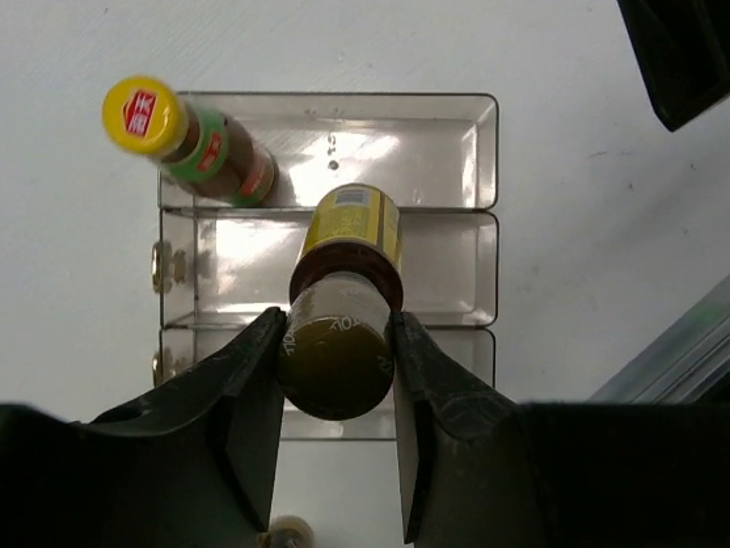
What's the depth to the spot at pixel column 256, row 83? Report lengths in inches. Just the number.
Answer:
15.7
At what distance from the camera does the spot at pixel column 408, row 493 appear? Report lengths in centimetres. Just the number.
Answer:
10.5
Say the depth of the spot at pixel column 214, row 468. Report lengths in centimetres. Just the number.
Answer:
7.8
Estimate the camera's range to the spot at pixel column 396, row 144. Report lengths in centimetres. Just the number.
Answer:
40.1
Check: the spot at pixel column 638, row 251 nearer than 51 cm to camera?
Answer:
yes
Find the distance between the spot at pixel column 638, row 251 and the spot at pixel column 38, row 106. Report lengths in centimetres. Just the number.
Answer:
48.8
